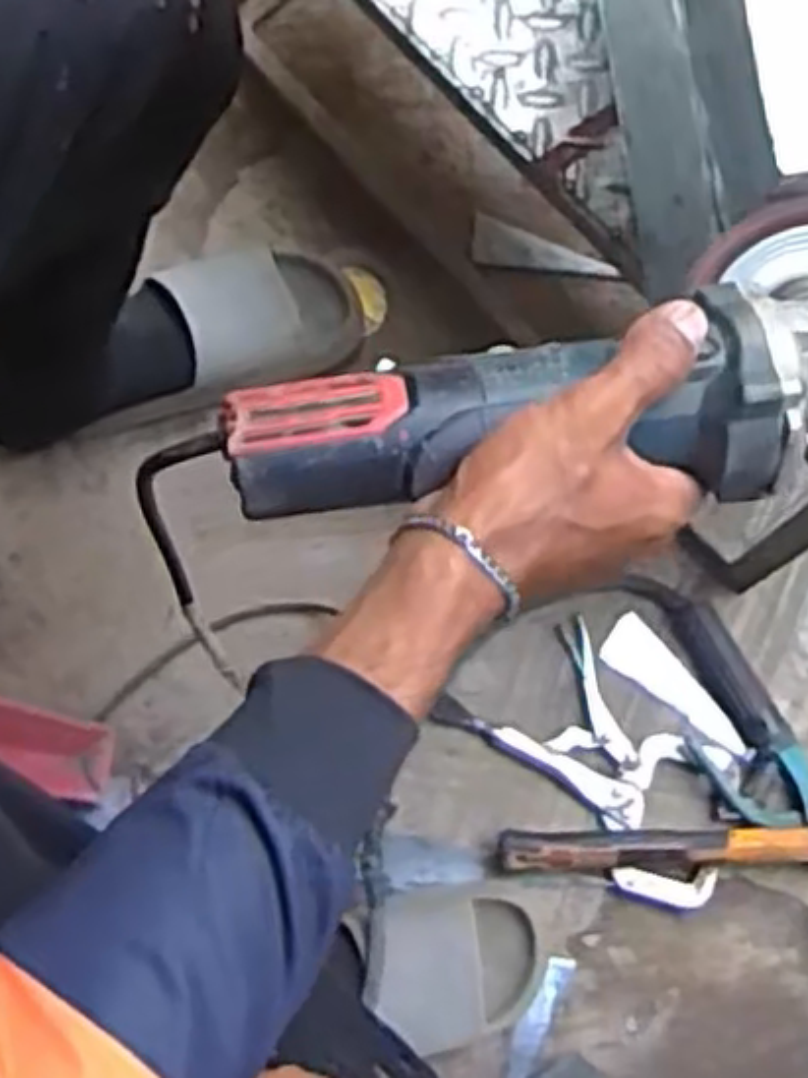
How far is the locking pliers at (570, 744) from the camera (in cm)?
98.1
